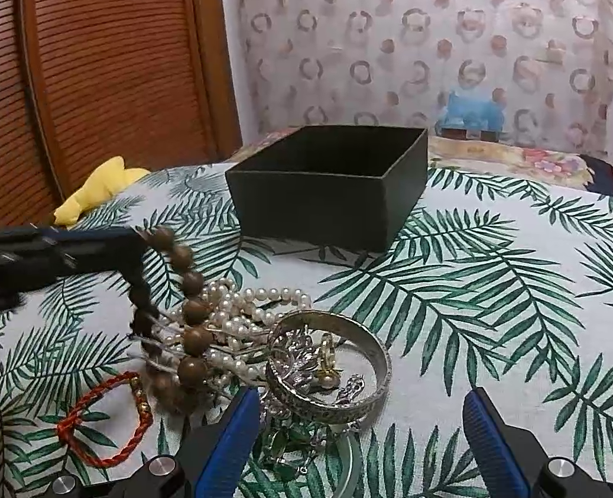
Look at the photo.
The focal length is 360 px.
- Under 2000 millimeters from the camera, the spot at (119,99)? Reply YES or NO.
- YES
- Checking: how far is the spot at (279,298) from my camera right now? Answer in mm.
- 221 millimeters
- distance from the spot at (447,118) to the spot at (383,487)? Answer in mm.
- 2053 millimeters
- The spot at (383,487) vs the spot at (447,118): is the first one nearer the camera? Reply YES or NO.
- YES
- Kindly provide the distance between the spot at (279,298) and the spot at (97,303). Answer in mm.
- 162 millimeters
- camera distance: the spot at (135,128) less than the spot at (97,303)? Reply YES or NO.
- NO
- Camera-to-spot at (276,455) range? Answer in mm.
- 136 millimeters
